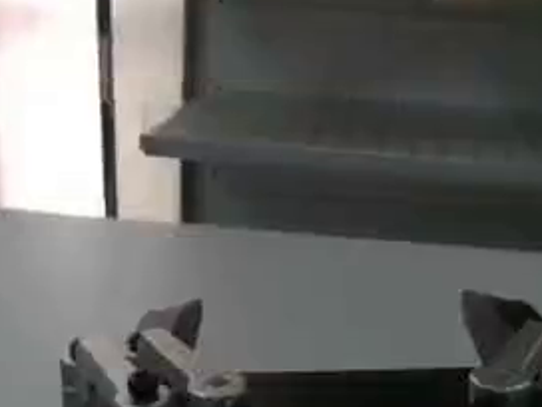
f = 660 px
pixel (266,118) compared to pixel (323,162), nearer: pixel (323,162)
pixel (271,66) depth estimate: 1.48 metres
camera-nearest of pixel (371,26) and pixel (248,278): pixel (248,278)
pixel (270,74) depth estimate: 1.49 metres
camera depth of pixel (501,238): 1.49 metres
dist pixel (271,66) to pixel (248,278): 1.02 metres
